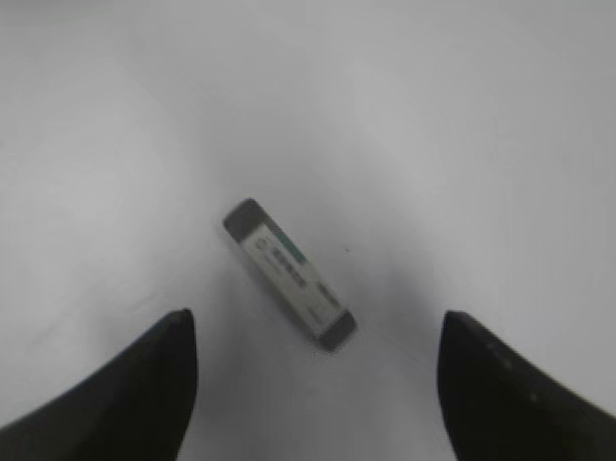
Which one is farther, camera-wise: pixel [495, 56] or the eraser @ [290, 274]?
=> pixel [495, 56]
Measure the eraser @ [290, 274] to pixel [495, 56], straight line. (in millimetres) Leave out the unit.
=> 133
What's the z-distance of pixel [504, 293] from the camera? (in millimetres) Leave out the unit.
=> 211
Check whether pixel [498, 359] lies at a greater depth than pixel [357, 396]. Return a boolean.
=> False
